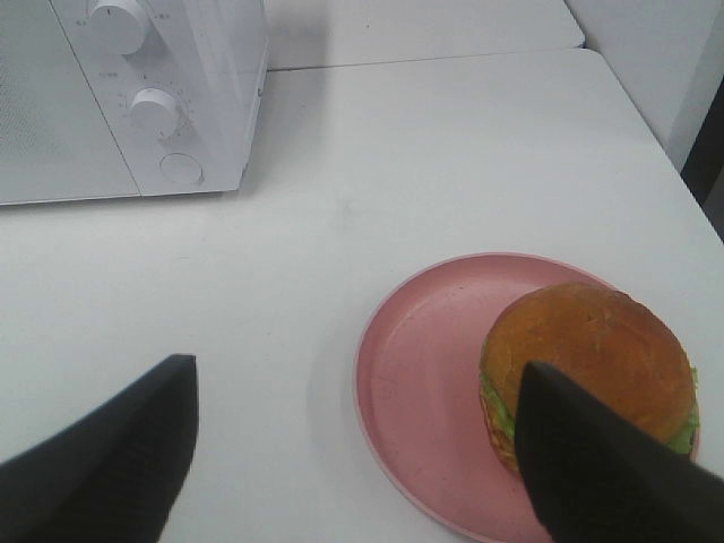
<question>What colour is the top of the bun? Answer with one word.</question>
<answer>Brown</answer>
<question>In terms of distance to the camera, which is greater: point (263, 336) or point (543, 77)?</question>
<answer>Point (543, 77)</answer>
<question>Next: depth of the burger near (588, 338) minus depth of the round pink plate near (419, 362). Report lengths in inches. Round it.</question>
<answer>About -4 in</answer>
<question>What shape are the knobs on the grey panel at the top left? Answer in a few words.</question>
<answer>Round</answer>
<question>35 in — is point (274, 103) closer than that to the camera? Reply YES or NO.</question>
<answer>YES</answer>
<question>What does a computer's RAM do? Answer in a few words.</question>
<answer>Temporarily holds data in use</answer>
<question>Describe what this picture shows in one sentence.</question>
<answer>A burger sits on a pink plate on a white surface, with a grey panel with round knobs behind it and two dark gripper fingers at the bottom edge.</answer>
